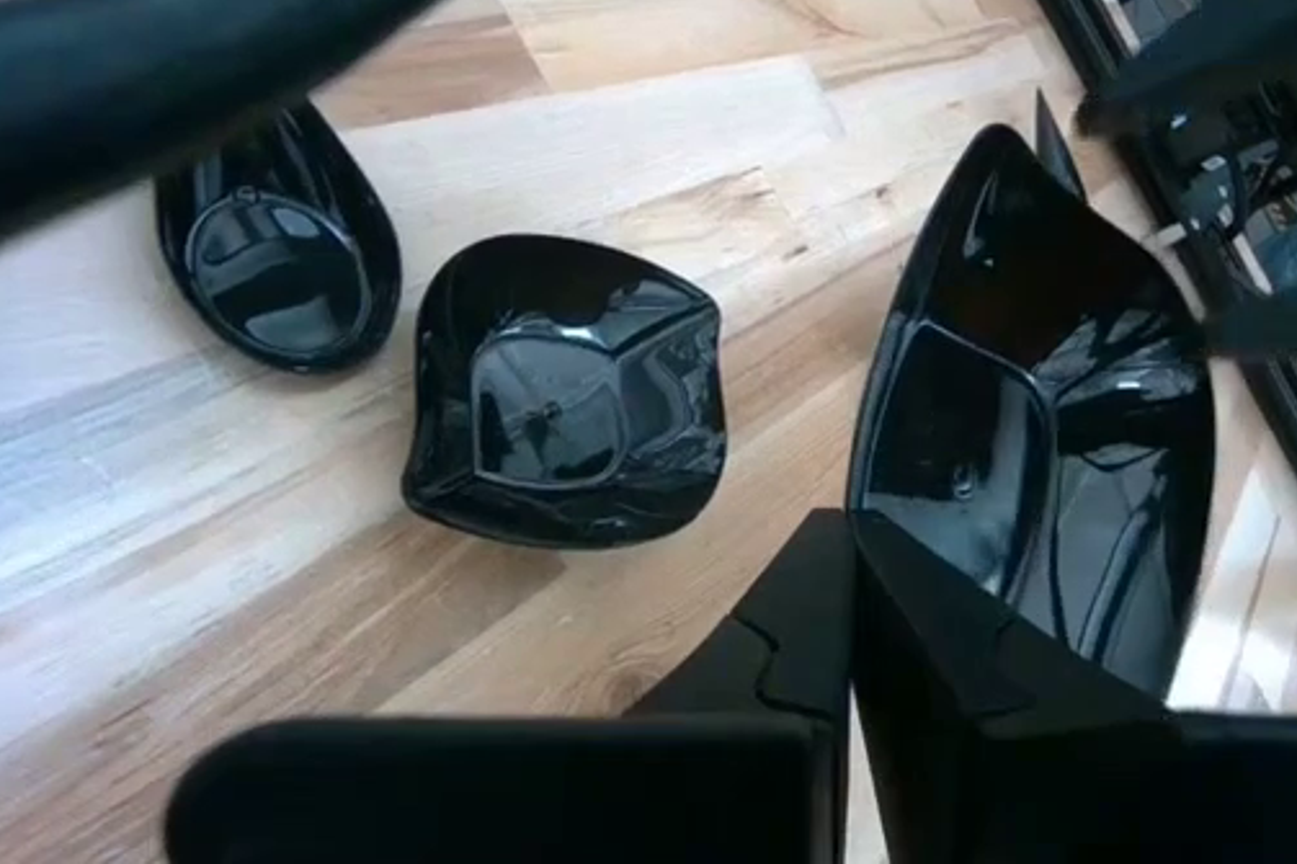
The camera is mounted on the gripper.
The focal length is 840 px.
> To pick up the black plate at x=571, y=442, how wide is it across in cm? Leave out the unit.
8.5
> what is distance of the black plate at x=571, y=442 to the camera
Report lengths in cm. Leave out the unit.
22.2
